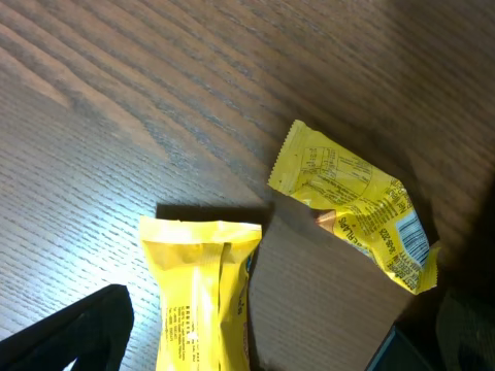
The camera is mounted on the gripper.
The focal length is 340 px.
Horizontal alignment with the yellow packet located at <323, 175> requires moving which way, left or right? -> right
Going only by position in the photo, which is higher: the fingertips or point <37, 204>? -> point <37, 204>
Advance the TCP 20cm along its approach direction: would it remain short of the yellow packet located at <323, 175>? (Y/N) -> N
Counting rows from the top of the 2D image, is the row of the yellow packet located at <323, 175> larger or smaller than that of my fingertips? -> smaller
